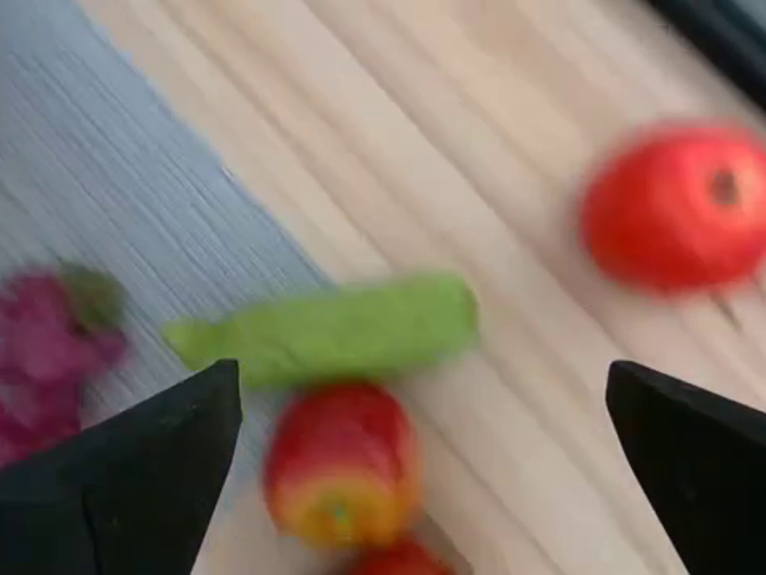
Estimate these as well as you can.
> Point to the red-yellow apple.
(342, 460)
